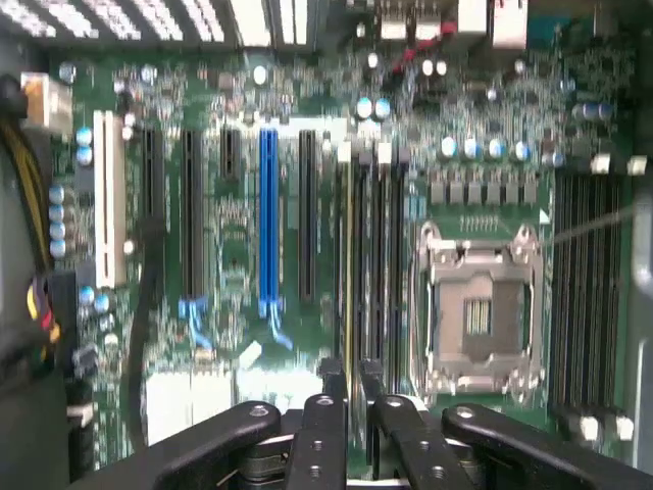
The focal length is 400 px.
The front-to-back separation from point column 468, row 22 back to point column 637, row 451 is 3.7 cm.
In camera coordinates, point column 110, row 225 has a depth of 20.1 cm.
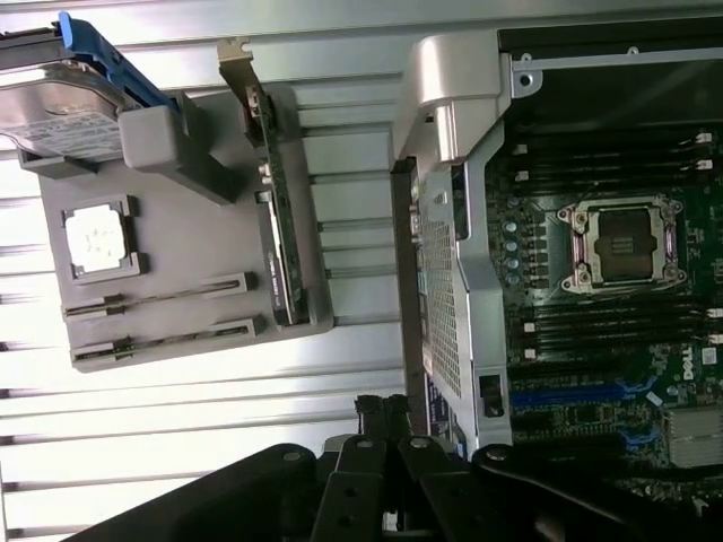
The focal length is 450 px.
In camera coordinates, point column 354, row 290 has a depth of 37.1 cm.
